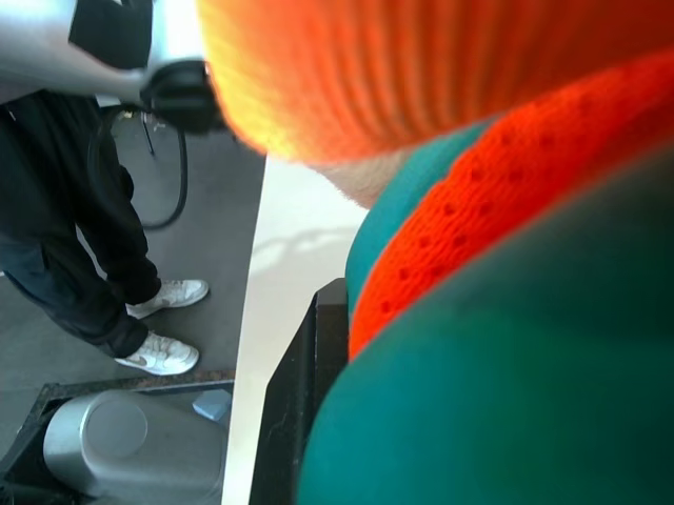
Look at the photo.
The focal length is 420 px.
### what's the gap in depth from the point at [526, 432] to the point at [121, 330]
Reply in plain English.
Depth difference is 92.2 cm.

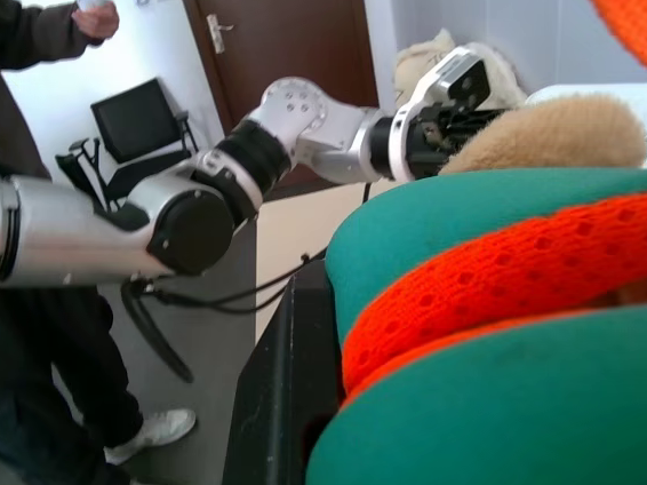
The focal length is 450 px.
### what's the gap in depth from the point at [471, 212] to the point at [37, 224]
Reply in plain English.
Depth difference is 18.8 cm.

